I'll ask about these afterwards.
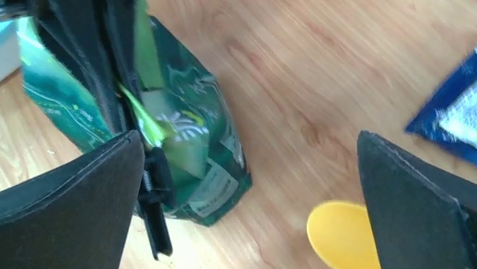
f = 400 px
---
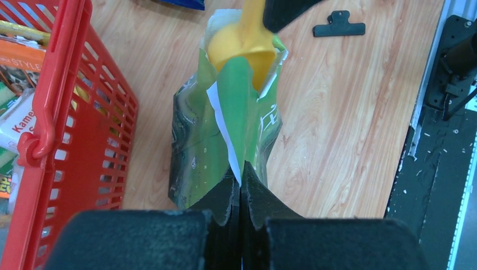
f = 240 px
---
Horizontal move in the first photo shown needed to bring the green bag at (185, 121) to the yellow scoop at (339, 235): right.
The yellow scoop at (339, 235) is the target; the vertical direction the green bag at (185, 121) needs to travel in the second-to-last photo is down.
